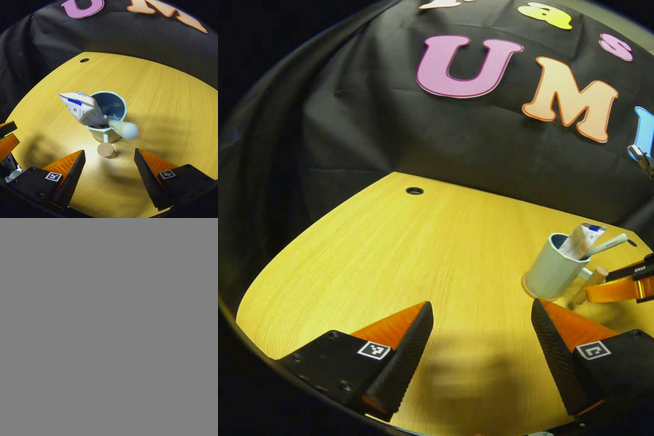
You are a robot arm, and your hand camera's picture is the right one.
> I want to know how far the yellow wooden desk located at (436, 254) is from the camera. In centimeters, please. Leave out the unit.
33.7
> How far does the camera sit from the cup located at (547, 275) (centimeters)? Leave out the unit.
24.2
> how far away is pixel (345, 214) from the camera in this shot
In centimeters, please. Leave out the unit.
40.9
